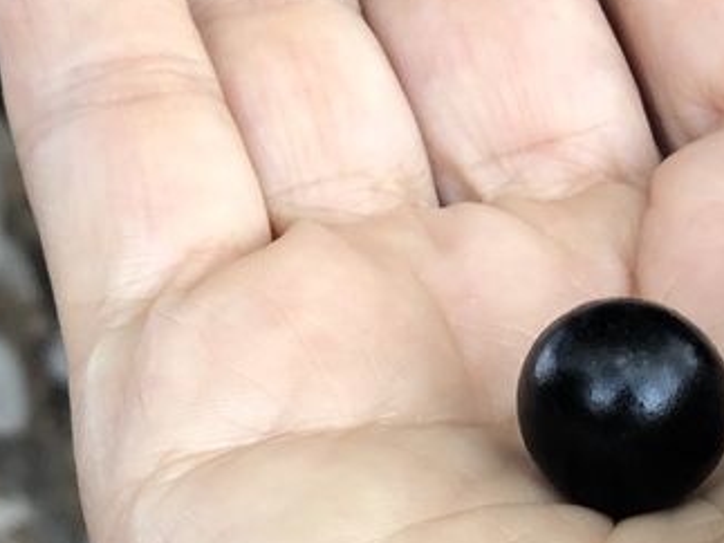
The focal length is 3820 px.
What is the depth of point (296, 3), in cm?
39.9
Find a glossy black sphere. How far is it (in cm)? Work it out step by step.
Location: (624, 407)
Opposite edges: (557, 321), (693, 490)
Apparent size = sqrt((693 - 557)^2 + (490 - 321)^2) = 217 px
Real size ≈ 2.0 cm
Distance from the camera = focal length * real size / apparent size = 3820 * 2.0 / 217 = 35.2 cm
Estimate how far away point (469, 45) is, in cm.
40.2
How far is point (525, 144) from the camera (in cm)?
40.2
